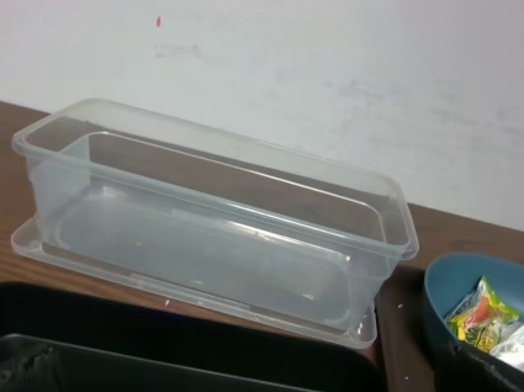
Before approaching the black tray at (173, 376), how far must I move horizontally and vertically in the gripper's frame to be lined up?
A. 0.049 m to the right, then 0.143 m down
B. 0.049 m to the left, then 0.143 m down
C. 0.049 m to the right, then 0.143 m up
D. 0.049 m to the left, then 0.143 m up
B.
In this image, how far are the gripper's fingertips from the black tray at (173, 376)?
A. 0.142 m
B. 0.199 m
B.
